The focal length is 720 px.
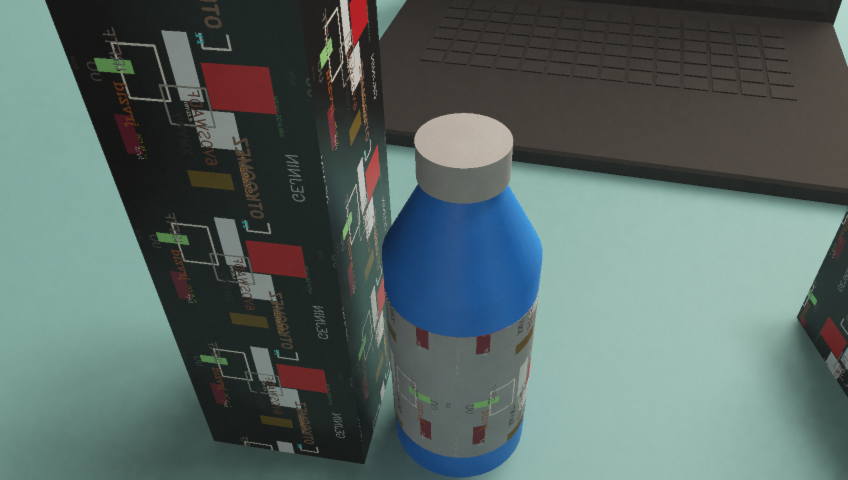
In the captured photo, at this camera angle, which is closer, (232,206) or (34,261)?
(232,206)

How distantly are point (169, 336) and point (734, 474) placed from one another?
0.27 metres

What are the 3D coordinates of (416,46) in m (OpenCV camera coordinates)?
(-0.006, -0.150, 0.557)

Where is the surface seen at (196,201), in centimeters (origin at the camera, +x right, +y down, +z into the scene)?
(-6.9, -1.2, 21.7)

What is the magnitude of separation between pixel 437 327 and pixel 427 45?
1.208 ft

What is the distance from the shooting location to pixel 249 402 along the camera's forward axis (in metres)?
0.28

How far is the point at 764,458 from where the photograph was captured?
0.980 ft

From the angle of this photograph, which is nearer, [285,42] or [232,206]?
[285,42]

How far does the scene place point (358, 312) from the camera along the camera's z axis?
26.0 cm

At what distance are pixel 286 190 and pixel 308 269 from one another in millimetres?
31

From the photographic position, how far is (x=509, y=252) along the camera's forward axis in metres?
0.23

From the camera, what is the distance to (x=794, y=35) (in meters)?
0.56

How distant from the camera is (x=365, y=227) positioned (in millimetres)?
257

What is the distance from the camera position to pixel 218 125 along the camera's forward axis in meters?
0.20

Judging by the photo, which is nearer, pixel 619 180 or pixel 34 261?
pixel 34 261

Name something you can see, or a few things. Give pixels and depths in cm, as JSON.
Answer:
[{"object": "laptop", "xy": [636, 86], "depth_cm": 50.4}]

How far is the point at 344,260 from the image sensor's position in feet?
0.77

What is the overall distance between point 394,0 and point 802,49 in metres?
0.34
